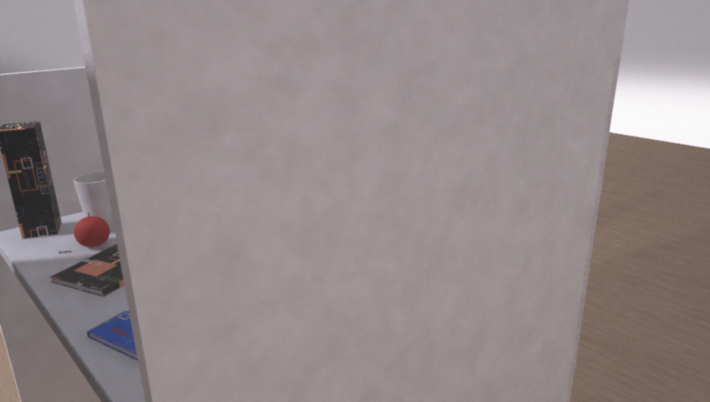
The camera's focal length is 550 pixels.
Question: Which has the larger distance to the camera, the box at (30,179) or pixel (589,146)?
Answer: The box at (30,179).

Question: Range to the cup at (94,196)?
Answer: ~43.7 inches.

Question: From this vantage point, how far off is pixel (101,335)?
Answer: ~30.8 inches.

Question: Could you estimate how far pixel (96,290) is from the camera?
Answer: ~35.7 inches.

Question: the depth at pixel (72,195)?
Answer: ~56.9 inches.

Question: Could you estimate how far pixel (63,136) is from the camera?
Answer: ~54.9 inches.

